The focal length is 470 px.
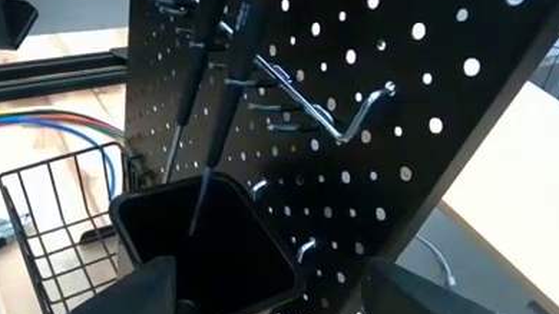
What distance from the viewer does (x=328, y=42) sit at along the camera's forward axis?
0.220 m

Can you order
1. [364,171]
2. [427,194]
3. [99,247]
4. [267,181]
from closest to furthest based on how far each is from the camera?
1. [427,194]
2. [364,171]
3. [267,181]
4. [99,247]

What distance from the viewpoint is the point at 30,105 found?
672 millimetres

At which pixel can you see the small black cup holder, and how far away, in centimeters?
(201, 260), 31.3 centimeters

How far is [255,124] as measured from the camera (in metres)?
0.276

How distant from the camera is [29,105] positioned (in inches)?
26.42

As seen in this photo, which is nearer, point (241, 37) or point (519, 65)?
point (519, 65)

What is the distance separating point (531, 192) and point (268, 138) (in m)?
1.001

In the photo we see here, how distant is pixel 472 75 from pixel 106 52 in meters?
0.753

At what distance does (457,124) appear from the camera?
17.7 centimetres

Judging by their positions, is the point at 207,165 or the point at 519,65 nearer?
the point at 519,65

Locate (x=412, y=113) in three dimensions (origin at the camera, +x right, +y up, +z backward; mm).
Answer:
(51, 17, -192)

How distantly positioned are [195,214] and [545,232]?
0.925m

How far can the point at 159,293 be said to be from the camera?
0.082 m

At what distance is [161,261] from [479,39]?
0.427ft

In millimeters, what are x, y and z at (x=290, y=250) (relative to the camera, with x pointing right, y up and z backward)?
(6, -55, -271)

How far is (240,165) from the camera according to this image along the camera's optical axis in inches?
11.83

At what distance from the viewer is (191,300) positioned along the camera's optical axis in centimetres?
33.4
